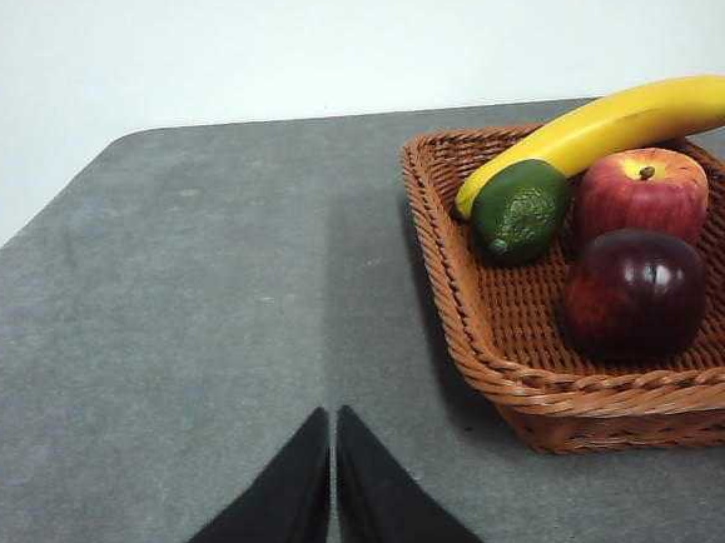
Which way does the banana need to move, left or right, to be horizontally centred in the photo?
Left
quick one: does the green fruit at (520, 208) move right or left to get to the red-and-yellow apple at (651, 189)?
Right
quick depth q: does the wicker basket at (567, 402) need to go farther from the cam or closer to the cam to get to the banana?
Farther
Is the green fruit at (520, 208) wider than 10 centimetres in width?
No
